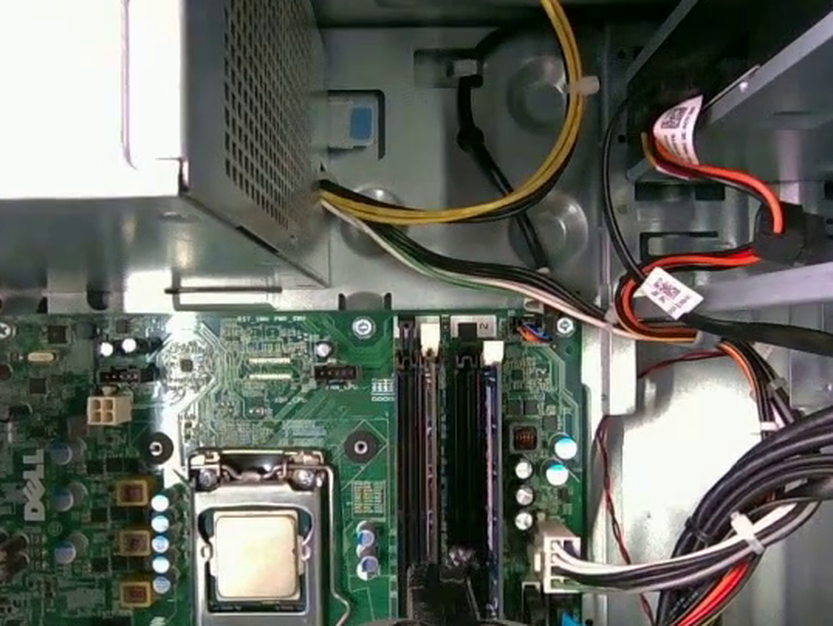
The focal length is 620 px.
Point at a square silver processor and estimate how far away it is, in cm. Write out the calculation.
Position in the image: (256, 564)
Edge pixels: (256, 512), (256, 600)
Apparent span = 600 - 512 = 88 px
Actual span ≈ 3.2 cm
Distance from the camera = focal length · actual span / apparent span = 620 · 3.2 / 88 = 22.5 cm
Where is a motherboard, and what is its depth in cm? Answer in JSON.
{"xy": [171, 491], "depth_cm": 22.1}
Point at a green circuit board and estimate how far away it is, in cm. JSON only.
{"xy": [236, 383], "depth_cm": 22.3}
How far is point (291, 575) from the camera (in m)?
0.218
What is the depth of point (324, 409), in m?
0.222
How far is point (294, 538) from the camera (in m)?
0.218
